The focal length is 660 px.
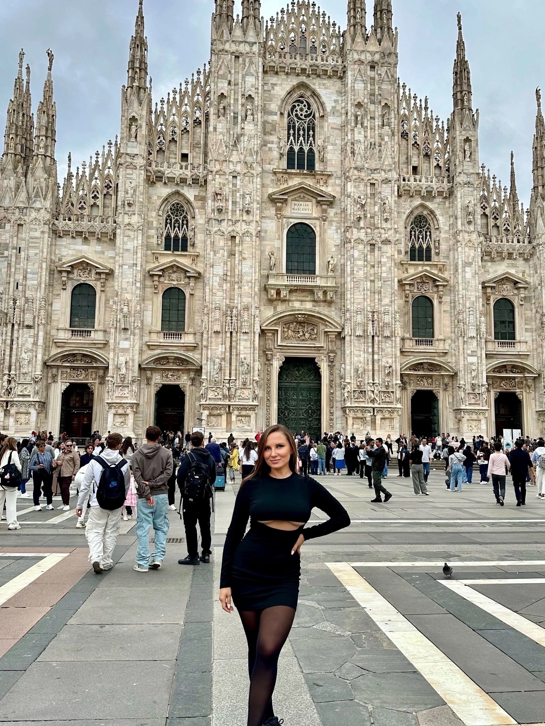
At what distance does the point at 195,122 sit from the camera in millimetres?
34872

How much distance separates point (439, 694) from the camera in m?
4.41

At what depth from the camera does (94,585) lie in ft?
24.4

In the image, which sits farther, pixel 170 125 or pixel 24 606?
pixel 170 125

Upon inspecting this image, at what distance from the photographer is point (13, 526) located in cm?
1157

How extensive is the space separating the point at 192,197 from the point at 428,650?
3138 cm

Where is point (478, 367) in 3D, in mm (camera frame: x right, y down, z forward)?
(10485, 247, 33500)

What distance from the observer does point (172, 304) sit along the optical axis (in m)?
33.9

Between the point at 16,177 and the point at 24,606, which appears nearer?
the point at 24,606

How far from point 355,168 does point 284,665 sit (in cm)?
3151

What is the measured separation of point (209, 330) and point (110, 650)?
27536mm

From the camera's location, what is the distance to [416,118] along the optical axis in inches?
1419

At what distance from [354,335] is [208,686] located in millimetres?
29205

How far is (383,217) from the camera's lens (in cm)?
3372

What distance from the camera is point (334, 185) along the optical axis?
35.1 m

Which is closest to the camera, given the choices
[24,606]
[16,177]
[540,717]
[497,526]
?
[540,717]

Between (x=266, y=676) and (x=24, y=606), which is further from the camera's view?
(x=24, y=606)

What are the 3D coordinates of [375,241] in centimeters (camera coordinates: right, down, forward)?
(523, -620, 3355)

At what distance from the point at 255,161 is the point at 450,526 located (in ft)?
82.6

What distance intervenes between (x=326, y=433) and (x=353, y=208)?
11.5 meters

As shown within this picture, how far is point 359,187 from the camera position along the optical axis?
33.7 metres

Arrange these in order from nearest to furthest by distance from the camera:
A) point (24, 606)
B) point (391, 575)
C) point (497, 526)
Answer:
point (24, 606) < point (391, 575) < point (497, 526)

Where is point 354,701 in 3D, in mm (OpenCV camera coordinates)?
(532, 2188, 4290)
